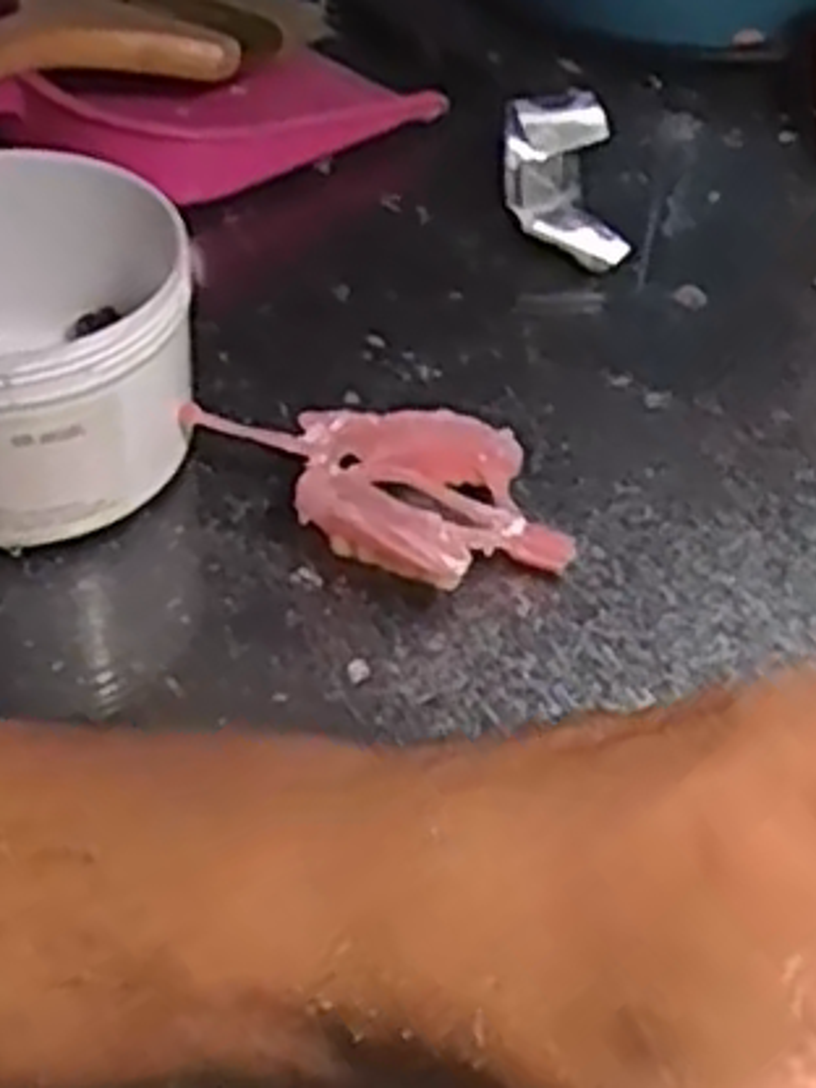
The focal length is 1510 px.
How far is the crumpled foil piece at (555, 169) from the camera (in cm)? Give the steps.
Endpoints: (565, 91), (600, 274)
Real size: about 6.0 cm
Apparent size = sqrt((600 - 565)^2 + (274 - 91)^2) = 186 px
Depth = focal length * real size / apparent size = 1510 * 6.0 / 186 = 48.7 cm
